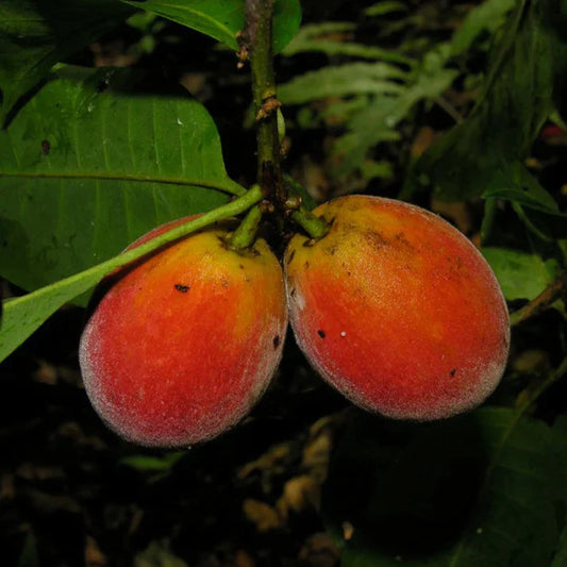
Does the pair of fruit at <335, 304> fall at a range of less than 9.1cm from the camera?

no

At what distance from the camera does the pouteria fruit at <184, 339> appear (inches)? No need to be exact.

approximately 8in

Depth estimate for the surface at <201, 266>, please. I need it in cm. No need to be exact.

approximately 20cm

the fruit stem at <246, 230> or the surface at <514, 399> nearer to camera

the fruit stem at <246, 230>

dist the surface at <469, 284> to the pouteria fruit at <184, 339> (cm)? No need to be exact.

approximately 6cm

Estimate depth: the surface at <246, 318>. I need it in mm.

approximately 201mm

